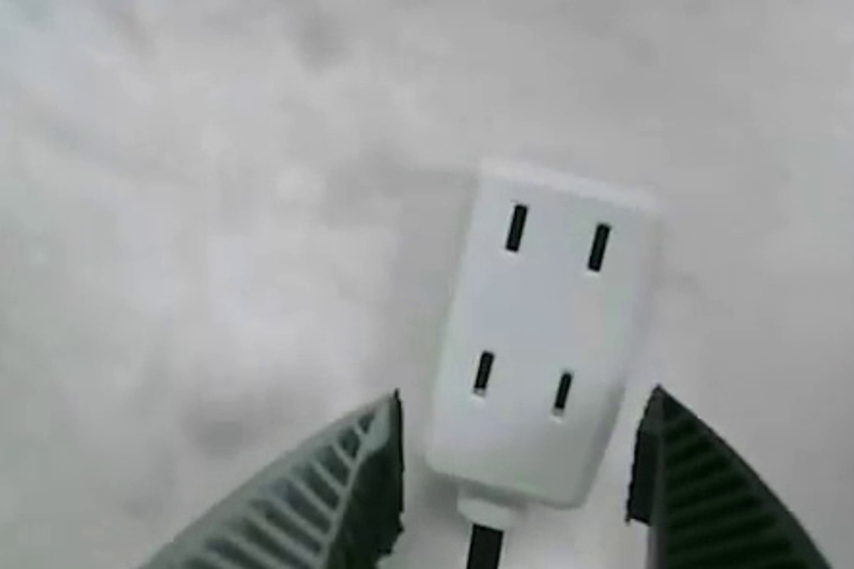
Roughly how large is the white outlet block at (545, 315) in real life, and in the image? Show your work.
Real span ≈ 4.7 cm
Endpoints: (505, 494), (576, 178)
Span in pixels = √((576 - 505)² + (494 - 178)²) = 324 px
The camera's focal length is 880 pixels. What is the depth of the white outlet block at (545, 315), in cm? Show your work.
Distance = focal length × real span / span in pixels = 880 × 4.7 / 324 = 12.8 cm
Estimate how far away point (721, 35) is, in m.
0.127
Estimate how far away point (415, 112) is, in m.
0.133
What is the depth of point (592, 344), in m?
0.124
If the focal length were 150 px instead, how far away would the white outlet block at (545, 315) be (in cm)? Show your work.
Distance = focal length × real span / span in pixels = 150 × 4.7 / 324 = 2.2 cm
